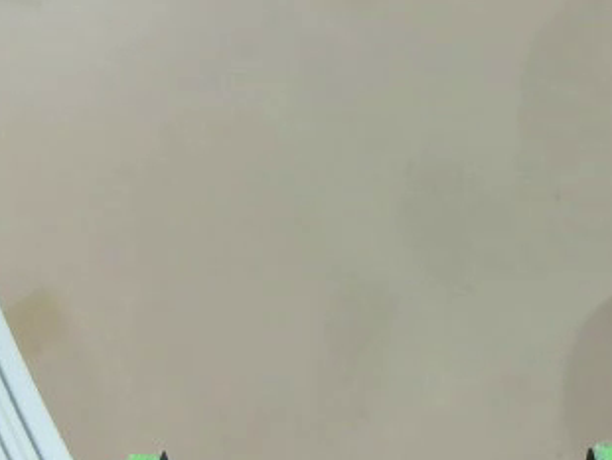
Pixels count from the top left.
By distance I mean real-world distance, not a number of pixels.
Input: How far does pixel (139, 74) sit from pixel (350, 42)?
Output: 0.173m
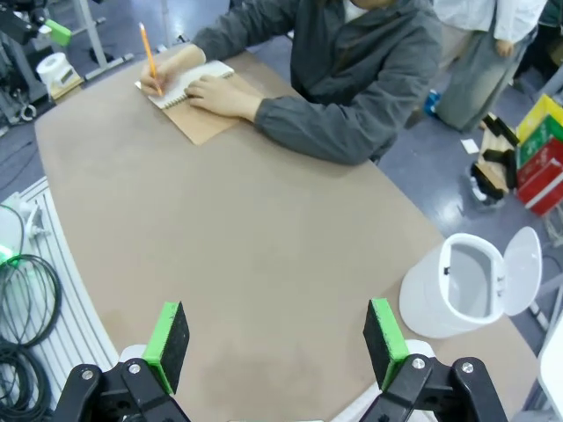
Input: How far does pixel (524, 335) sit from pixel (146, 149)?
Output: 2.033m
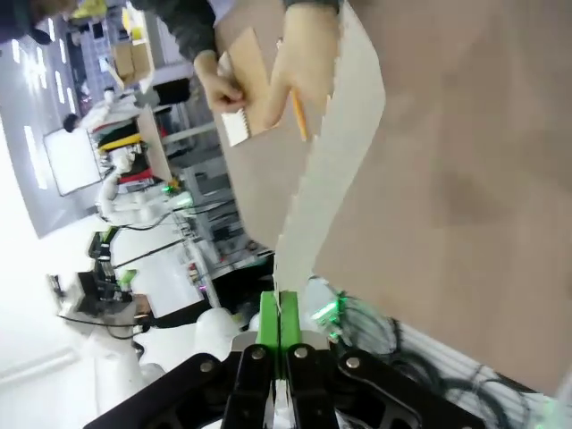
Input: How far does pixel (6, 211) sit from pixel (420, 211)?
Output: 4.427m
